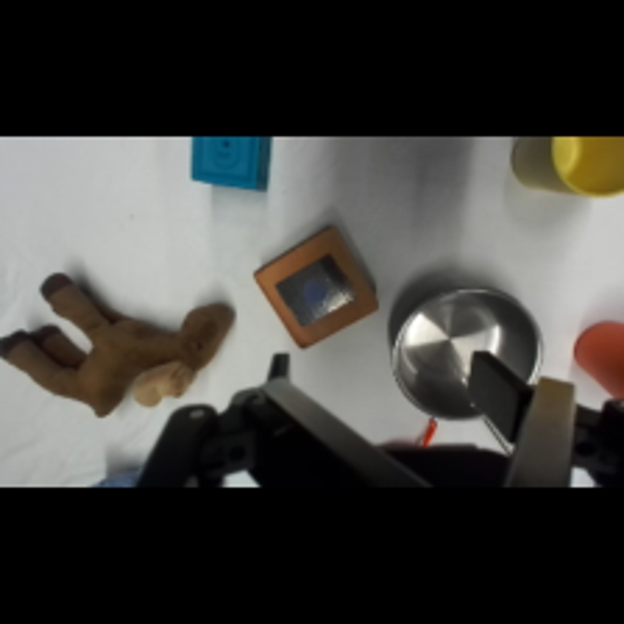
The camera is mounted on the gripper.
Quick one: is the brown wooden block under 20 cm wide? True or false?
True
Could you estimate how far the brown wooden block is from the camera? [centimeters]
About 31.3 cm
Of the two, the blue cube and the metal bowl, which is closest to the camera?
The blue cube
